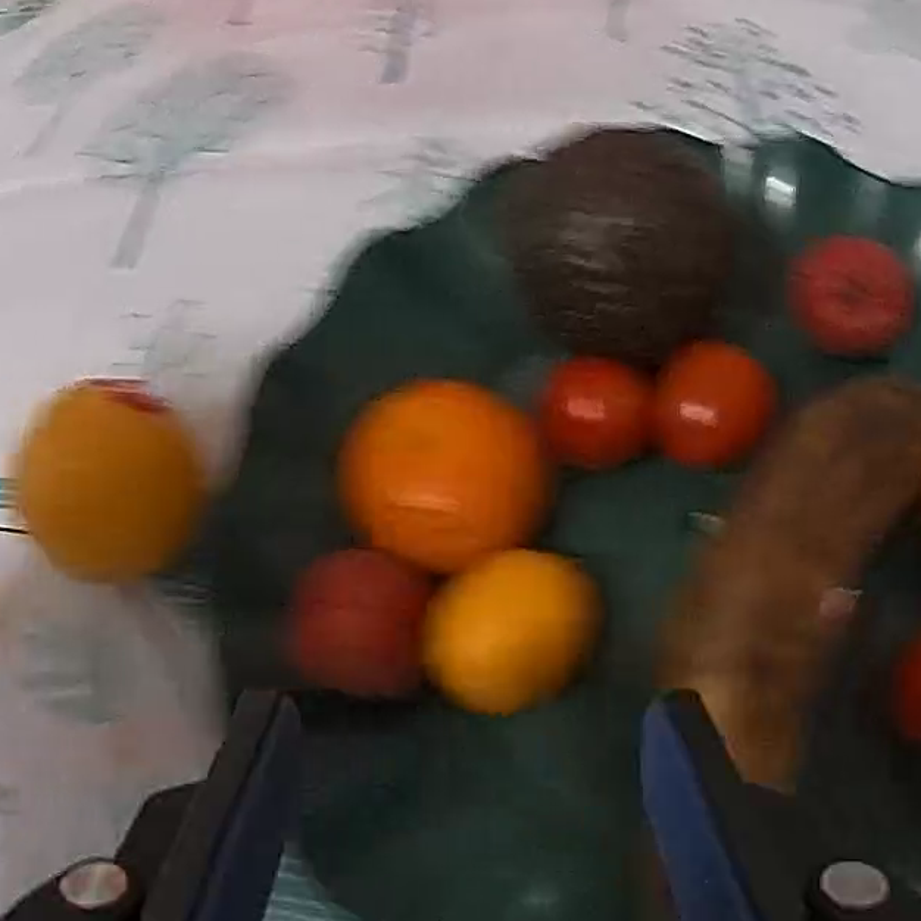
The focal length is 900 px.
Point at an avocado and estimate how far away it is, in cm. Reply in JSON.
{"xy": [617, 231], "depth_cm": 20.1}
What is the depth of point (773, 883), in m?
0.078
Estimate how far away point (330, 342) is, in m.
0.239
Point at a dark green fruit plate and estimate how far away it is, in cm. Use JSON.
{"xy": [486, 849], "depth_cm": 18.0}
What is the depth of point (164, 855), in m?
0.084
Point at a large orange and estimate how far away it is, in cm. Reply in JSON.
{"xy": [437, 470], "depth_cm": 19.6}
